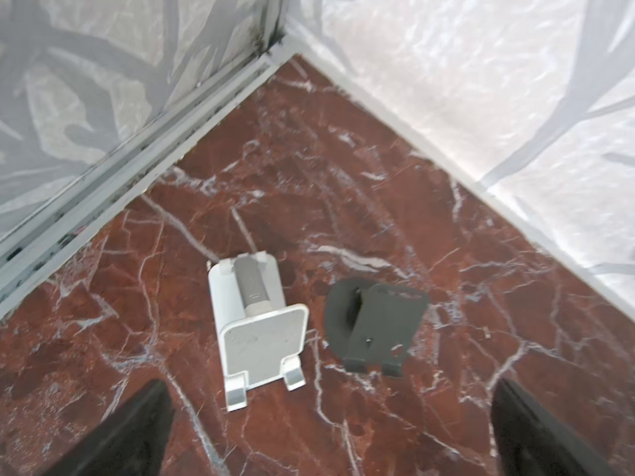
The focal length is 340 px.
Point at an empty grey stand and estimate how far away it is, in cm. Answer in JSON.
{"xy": [375, 322], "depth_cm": 29.5}
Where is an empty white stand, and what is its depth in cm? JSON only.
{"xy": [261, 330], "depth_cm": 25.0}
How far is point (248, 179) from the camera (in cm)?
38.4
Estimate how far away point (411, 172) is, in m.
0.460
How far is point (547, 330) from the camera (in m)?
0.428
